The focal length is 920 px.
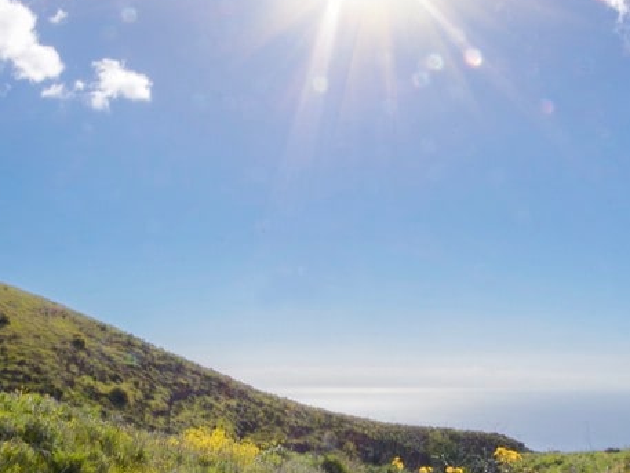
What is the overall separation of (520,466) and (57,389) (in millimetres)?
21361

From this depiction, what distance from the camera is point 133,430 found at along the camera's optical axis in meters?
17.1

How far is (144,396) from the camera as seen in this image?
3582cm

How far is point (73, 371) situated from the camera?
36.1 m

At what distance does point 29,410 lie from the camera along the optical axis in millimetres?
14147

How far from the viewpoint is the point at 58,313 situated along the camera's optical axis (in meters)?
48.2

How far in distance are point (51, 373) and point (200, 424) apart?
6398mm

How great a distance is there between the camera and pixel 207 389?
40.6 metres

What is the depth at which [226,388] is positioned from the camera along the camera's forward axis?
42544 mm

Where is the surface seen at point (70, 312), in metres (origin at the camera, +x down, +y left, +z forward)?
(4.28, 13.28, 50.56)

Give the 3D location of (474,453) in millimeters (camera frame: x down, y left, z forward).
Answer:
(5118, -3763, 21155)

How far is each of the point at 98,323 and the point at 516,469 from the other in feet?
128

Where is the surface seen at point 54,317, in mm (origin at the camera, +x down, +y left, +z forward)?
(4207, 13031, 46430)

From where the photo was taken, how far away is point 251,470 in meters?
14.0

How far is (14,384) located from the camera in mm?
32167
